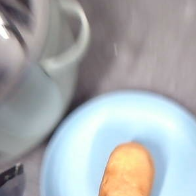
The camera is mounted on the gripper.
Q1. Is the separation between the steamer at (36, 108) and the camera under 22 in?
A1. Yes

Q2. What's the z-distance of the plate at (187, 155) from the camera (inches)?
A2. 13.6 in

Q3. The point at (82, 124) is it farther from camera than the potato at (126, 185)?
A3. Yes

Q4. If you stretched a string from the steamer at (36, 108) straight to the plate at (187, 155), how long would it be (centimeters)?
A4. 18.2 cm

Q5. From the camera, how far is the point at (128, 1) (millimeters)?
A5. 442 mm

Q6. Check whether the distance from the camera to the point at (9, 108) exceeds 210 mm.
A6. Yes

